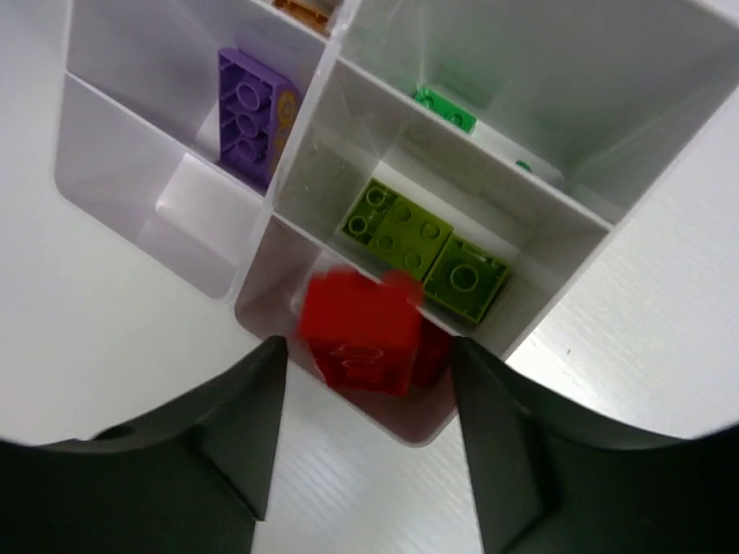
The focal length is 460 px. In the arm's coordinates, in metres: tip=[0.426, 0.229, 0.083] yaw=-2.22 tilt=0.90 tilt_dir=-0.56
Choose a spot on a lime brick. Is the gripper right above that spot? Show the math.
Lime brick: at (465, 277)
Going straight down, the gripper lands at: (369, 348)
Error right in the image ~ 0.038 m
Error up in the image ~ 0.026 m
Image right, in the arm's axes = (cos(yaw), sin(yaw)) = (cos(-2.22), sin(-2.22)) = (-0.605, -0.797)
Image up, in the arm's axes = (-sin(yaw), cos(yaw)) = (0.797, -0.605)
Move = error right * image right + error up * image up = 0.038 * (-0.605, -0.797) + 0.026 * (0.797, -0.605) = (-0.002, -0.046) m
New position = tip + move = (0.426, 0.229) + (-0.002, -0.046) = (0.424, 0.183) m
Length of the move = sqrt((-0.002)**2 + (-0.046)**2) = 0.046 m
Lined up (within 0.02 m)? 0.046 >= 0.02, so no
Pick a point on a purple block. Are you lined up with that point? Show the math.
Purple block: at (258, 100)
Going straight down, the gripper lands at: (369, 348)
Error right in the image ~ -0.057 m
Error up in the image ~ 0.106 m
Image right, in the arm's axes = (cos(yaw), sin(yaw)) = (cos(-2.22), sin(-2.22)) = (-0.605, -0.797)
Image up, in the arm's axes = (-sin(yaw), cos(yaw)) = (0.797, -0.605)
Move = error right * image right + error up * image up = -0.057 * (-0.605, -0.797) + 0.106 * (0.797, -0.605) = (0.119, -0.019) m
New position = tip + move = (0.426, 0.229) + (0.119, -0.019) = (0.545, 0.210) m
Length of the move = sqrt(0.119**2 + (-0.019)**2) = 0.121 m
Lined up (within 0.02 m)? 0.121 >= 0.02, so no
